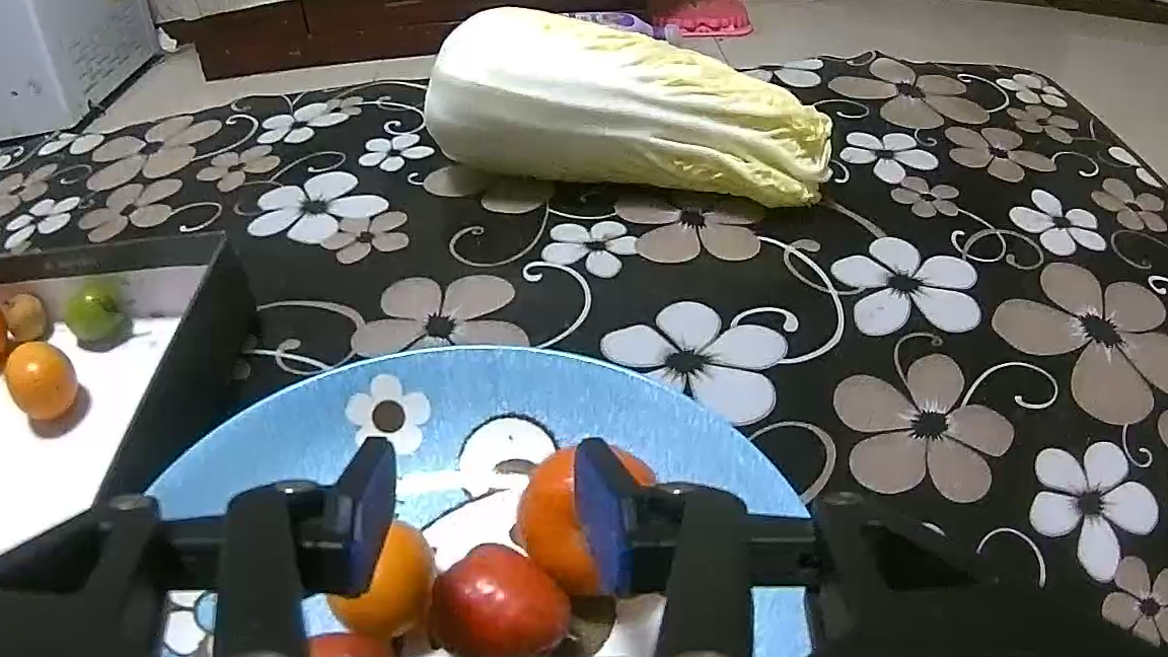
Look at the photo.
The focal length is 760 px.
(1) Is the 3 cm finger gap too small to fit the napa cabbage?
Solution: Yes.
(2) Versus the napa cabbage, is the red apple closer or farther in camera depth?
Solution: Closer.
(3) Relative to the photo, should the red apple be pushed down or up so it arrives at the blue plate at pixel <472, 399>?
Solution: Up.
